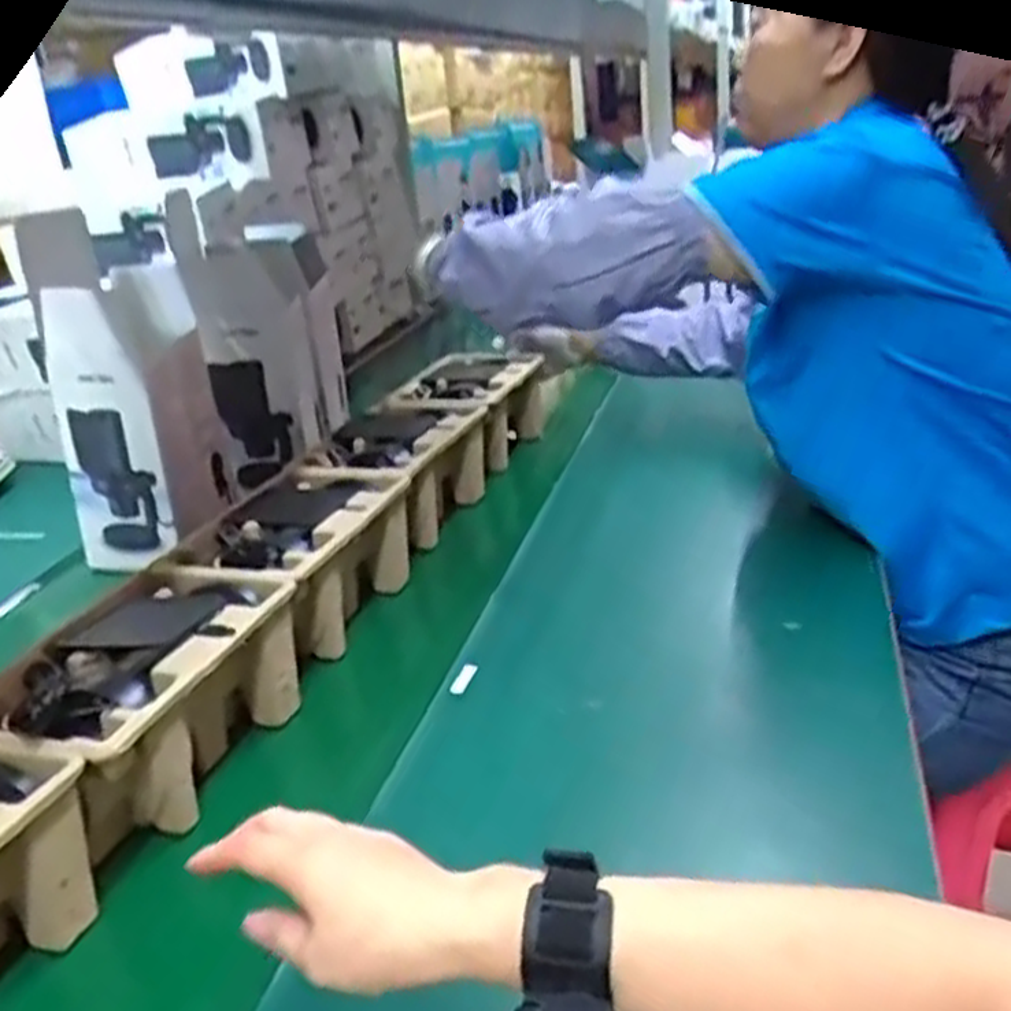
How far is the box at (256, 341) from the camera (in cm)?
129.9
